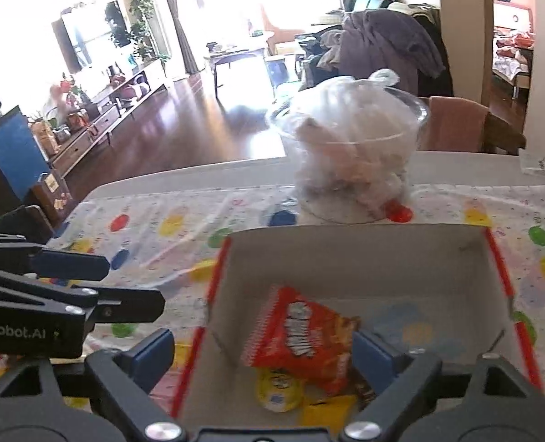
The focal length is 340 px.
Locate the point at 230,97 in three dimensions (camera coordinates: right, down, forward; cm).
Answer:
(-44.7, -135.3, 351.9)

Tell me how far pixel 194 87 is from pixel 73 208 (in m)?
2.497

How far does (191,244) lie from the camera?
1.726 feet

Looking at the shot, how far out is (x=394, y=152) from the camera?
1.415 ft

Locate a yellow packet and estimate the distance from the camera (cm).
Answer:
(327, 409), 27.3 cm

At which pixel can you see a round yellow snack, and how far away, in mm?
(279, 389), 303 mm

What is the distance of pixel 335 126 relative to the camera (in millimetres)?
405

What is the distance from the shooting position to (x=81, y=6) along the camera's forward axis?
2819 millimetres

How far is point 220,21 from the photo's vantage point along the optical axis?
412.0 centimetres

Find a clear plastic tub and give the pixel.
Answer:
(354, 150)

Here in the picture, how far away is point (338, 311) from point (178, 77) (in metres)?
4.856

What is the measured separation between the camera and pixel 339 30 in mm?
1805

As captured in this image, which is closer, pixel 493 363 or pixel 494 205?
pixel 493 363

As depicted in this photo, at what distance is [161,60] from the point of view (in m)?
4.069

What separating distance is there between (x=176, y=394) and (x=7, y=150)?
2461 millimetres

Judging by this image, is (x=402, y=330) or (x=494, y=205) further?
(x=494, y=205)

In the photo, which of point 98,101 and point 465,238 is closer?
point 465,238

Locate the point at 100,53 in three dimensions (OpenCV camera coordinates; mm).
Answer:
(-1995, -2033, 3295)

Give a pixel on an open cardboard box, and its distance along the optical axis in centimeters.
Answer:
(363, 259), 35.8 centimeters

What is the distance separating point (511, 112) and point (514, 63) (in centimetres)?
52.9

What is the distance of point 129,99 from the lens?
3.450 meters
